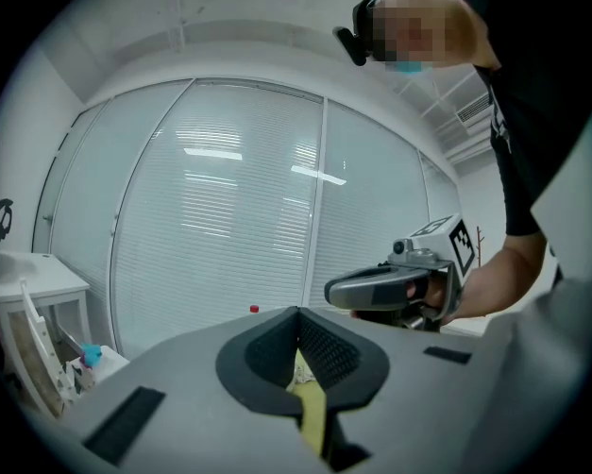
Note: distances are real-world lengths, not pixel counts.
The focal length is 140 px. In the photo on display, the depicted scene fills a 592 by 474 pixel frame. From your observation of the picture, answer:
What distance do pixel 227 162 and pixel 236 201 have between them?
236 mm

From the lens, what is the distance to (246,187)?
0.697 m

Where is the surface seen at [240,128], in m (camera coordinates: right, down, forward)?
(-0.339, -0.659, 0.714)

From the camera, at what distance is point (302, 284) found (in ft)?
2.354

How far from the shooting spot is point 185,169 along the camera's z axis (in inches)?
24.43

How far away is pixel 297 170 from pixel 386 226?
0.701 m

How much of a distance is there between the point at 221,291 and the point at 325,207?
70.4cm

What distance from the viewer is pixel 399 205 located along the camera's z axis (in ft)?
3.115

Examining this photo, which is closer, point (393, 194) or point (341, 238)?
point (341, 238)

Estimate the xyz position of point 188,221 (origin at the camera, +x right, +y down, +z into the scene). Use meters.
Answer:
(-0.536, -0.078, 0.611)

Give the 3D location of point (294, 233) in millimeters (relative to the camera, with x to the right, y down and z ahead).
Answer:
(-10, -17, 733)

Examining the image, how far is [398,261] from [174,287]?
0.872 meters

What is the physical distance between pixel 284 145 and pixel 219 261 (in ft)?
2.430

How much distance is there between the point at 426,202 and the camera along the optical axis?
1.061 m

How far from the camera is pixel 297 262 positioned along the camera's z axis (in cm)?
72.4

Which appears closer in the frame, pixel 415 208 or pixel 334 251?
pixel 334 251

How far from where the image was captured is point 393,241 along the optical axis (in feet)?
2.935

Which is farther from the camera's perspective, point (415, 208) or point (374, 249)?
point (415, 208)

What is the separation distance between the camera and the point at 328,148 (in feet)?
2.760

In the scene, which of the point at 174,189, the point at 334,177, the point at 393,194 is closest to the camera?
the point at 174,189

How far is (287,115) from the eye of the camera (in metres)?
0.798

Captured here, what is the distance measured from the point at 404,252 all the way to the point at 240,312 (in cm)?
72.4

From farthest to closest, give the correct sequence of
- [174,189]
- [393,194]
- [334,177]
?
[393,194], [334,177], [174,189]
